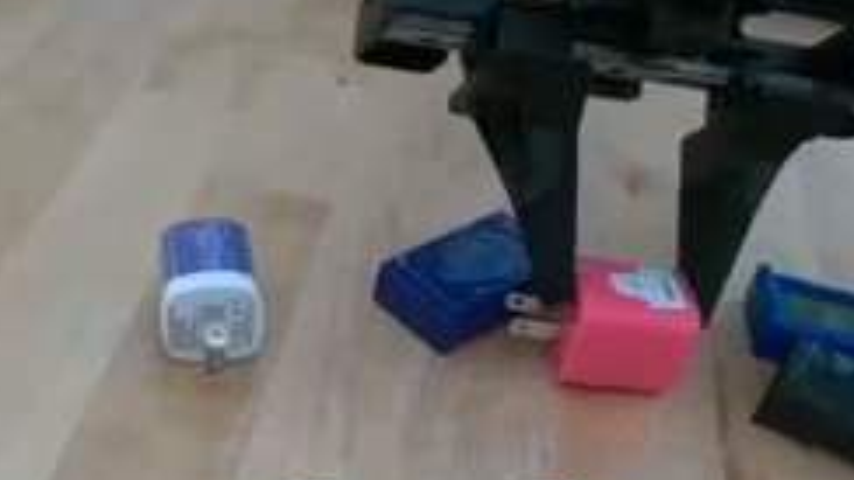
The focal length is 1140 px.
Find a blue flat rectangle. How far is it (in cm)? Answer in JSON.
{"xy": [845, 317], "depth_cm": 38.2}
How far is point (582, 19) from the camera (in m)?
0.336
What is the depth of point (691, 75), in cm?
35.2
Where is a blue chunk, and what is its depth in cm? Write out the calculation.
Location: (439, 285)
Edge pixels: (433, 239), (480, 333)
Size in pixels = √((480 - 433)² + (333 - 239)²) = 105 px
Real size ≈ 3.6 cm
Distance from the camera = focal length · real size / size in pixels = 1140 · 3.6 / 105 = 39.1 cm
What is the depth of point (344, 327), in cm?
36.8
